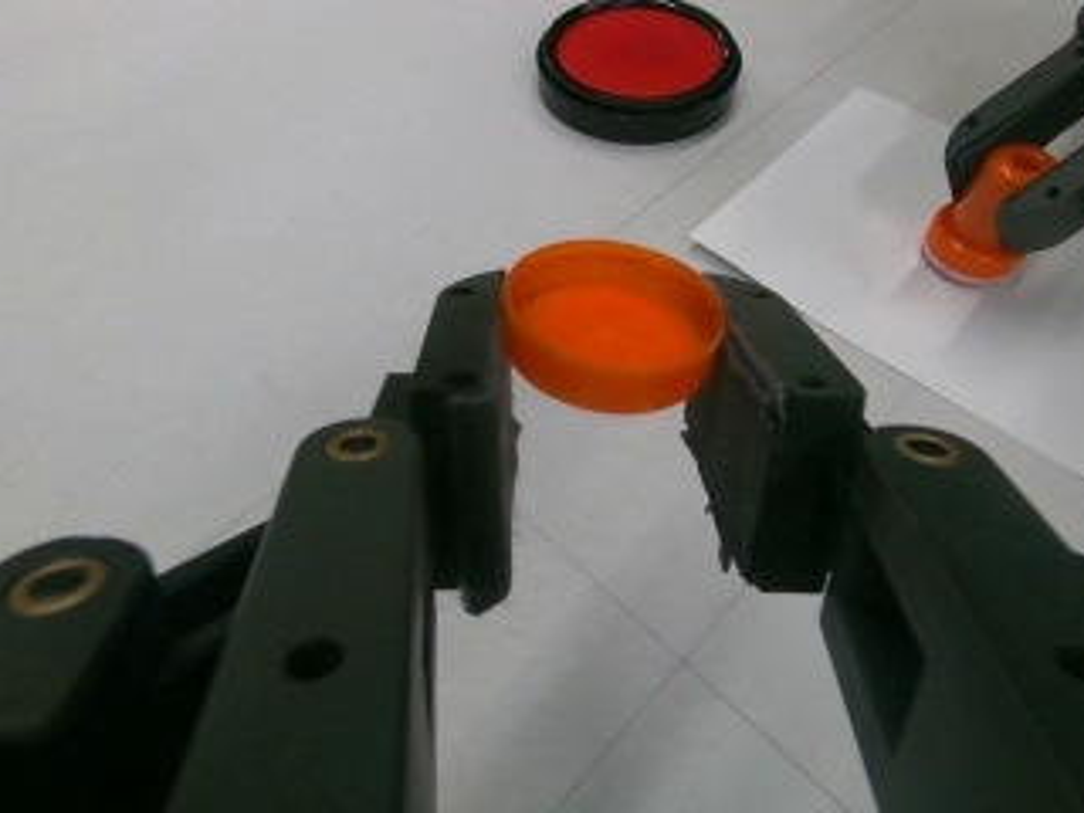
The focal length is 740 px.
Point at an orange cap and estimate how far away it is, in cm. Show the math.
Position in the image: (967, 259)
Edges: (962, 283), (1009, 145)
Size in the image = √((1009 - 962)² + (283 - 145)²) = 146 px
Physical size ≈ 3.6 cm
Depth = focal length · physical size / size in the image = 740 · 3.6 / 146 = 18.2 cm
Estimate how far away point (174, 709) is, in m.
0.062
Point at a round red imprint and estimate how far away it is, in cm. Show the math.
Position in the image: (638, 52)
Edges: (557, 52), (723, 52)
Size in the image = 723 - 557 = 166 px
Physical size ≈ 5.6 cm
Depth = focal length · physical size / size in the image = 740 · 5.6 / 166 = 25.0 cm
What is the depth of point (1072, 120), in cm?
19.4
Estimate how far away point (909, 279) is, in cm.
20.6
